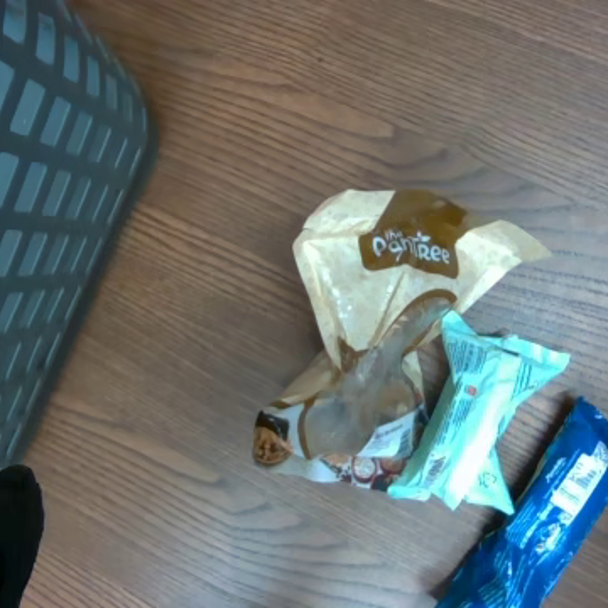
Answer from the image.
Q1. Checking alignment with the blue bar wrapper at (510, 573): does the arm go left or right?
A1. I'm going with right.

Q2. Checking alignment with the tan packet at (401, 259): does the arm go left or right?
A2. I'm going with right.

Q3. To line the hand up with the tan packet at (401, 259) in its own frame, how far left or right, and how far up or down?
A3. Aligning the claw with the tan packet at (401, 259) in gripper coordinates takes 4.4 centimetres to the right and 4.1 centimetres down.

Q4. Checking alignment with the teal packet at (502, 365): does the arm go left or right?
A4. I'm going with right.

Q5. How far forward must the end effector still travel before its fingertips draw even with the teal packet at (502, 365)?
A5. Estimated 21.4 centimetres.

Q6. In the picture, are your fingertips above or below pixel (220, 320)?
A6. The fingertips appear below pixel (220, 320) in the picture.

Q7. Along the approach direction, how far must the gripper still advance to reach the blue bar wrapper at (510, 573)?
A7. The blue bar wrapper at (510, 573): 16.1 centimetres.

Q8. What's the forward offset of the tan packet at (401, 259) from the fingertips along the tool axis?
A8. Approx. 22.2 centimetres.

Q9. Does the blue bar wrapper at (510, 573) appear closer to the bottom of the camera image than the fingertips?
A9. Yes.

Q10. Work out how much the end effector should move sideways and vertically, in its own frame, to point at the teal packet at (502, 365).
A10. The gripper should go 10.9 centimetres to the right and 10.7 centimetres down.

